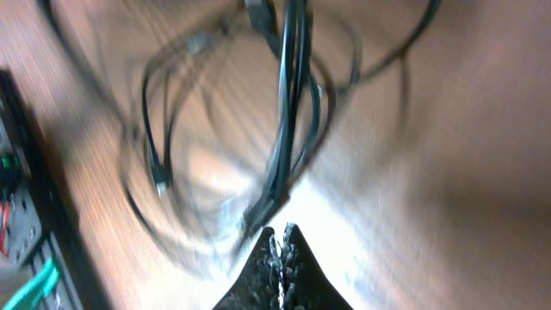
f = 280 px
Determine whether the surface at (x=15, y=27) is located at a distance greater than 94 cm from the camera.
no
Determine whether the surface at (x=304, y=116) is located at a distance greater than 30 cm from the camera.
no
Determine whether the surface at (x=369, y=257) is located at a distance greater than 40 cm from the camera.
no
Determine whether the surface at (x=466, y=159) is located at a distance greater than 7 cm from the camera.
yes
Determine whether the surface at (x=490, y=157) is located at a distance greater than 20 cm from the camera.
no
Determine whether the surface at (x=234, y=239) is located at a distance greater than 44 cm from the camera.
no
